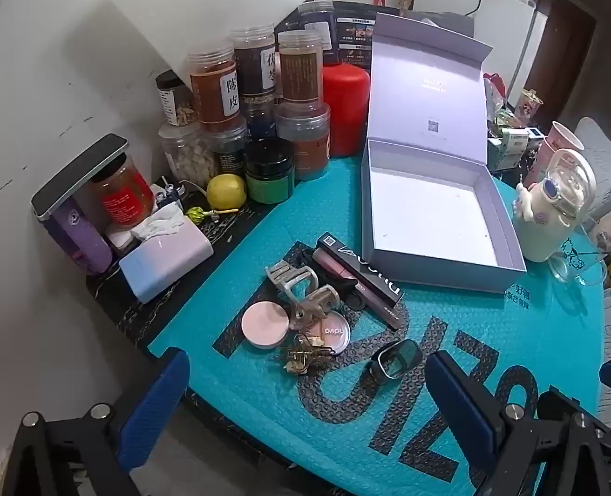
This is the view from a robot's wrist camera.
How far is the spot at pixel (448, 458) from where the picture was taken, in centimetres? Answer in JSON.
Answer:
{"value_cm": 21.6}
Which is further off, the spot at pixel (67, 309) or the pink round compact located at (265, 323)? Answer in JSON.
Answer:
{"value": "spot at pixel (67, 309)"}
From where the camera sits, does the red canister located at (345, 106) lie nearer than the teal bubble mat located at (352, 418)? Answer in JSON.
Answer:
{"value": false}
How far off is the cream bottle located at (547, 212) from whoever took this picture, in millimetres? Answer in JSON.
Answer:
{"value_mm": 300}
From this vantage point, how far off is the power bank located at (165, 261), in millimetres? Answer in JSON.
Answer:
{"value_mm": 324}
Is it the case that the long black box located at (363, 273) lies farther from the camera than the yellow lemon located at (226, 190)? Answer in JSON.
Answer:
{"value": false}
